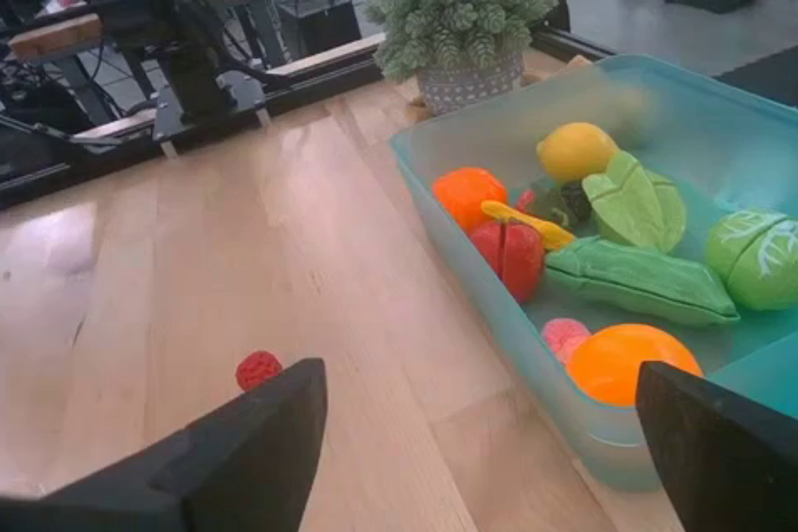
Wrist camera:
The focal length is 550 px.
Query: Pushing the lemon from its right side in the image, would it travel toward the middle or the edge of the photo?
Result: the middle
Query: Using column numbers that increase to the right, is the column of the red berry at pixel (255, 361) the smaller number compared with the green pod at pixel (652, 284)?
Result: yes
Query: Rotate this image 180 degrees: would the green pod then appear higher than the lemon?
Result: yes
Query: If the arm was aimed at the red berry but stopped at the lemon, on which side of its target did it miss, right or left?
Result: right
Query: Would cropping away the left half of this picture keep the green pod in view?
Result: yes
